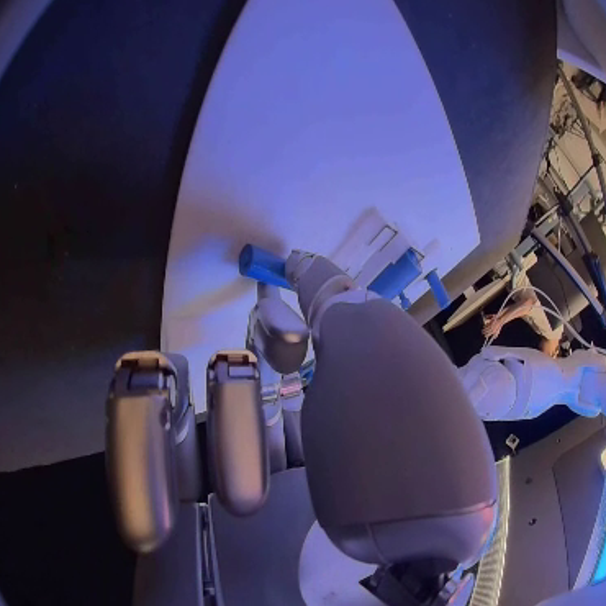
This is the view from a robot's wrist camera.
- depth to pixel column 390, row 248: 15.7 cm
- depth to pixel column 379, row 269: 17.3 cm
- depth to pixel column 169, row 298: 11.9 cm
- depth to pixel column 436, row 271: 28.3 cm
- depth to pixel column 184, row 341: 15.8 cm
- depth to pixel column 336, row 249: 15.8 cm
